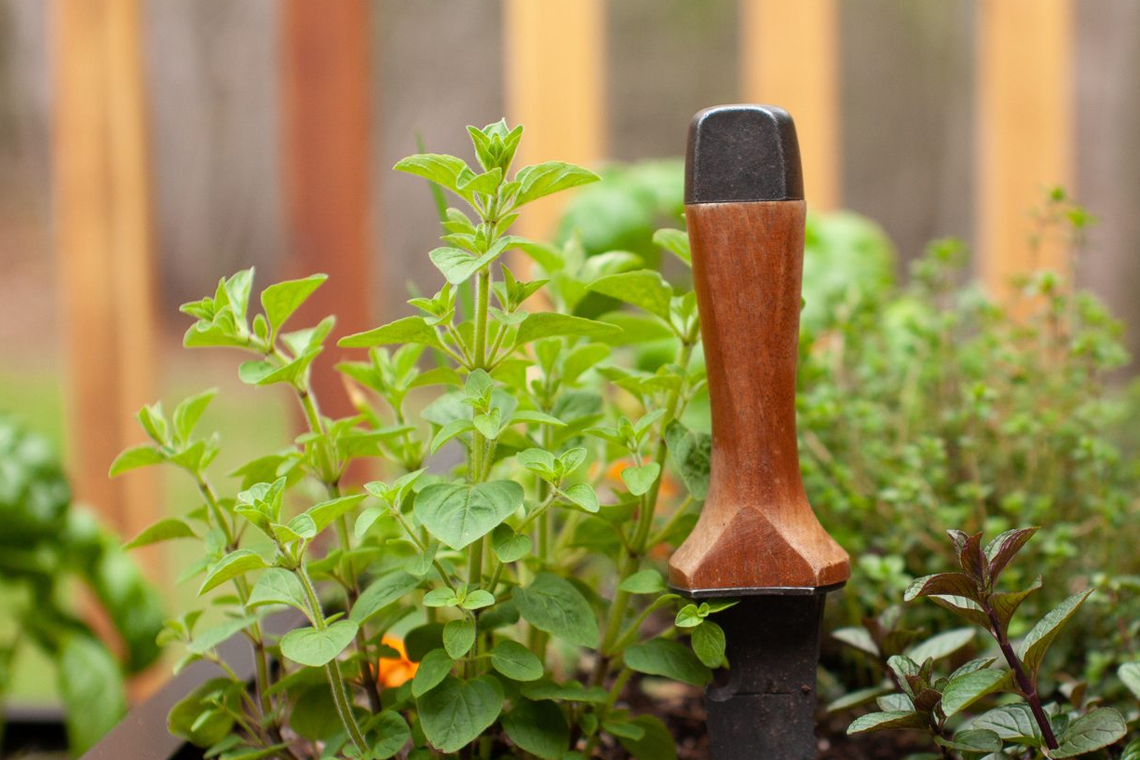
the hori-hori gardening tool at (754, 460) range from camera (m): 0.663
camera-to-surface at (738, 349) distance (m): 0.655
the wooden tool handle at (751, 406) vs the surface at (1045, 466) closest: wooden tool handle at (751, 406)
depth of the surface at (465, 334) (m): 0.696
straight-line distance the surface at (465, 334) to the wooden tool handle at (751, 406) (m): 0.103
